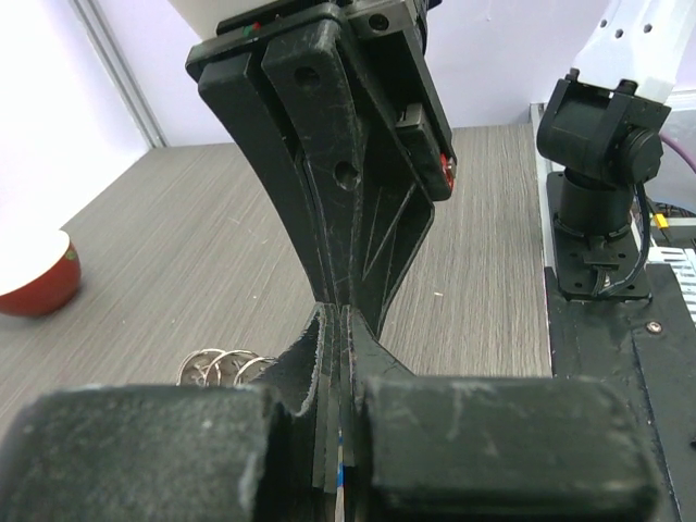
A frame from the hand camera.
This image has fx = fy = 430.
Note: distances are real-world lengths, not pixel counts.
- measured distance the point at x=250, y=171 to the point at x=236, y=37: 57.0cm
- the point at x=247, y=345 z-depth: 40.9cm
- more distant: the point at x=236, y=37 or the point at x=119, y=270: the point at x=119, y=270
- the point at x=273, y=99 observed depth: 13.5cm
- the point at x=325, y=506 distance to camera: 7.5cm
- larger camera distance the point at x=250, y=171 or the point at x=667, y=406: the point at x=250, y=171
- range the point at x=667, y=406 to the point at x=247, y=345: 33.8cm
